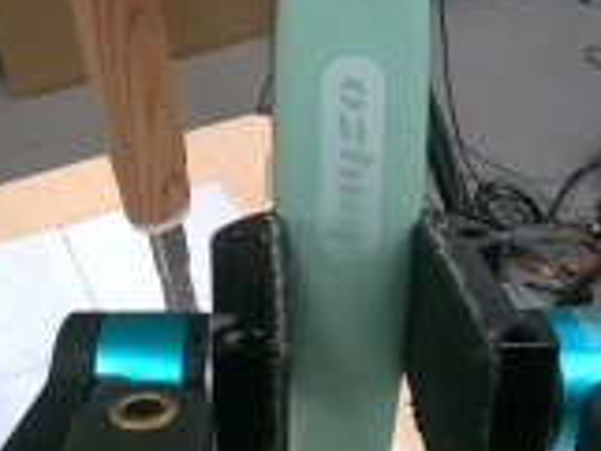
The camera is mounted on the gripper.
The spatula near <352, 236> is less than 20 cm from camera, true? yep
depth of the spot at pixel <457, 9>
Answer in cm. 228.9
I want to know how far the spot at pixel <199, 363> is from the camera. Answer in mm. 83
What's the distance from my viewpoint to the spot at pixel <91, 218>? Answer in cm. 63.4
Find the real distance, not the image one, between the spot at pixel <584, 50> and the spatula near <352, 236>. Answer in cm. 218.7
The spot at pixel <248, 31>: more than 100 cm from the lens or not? yep
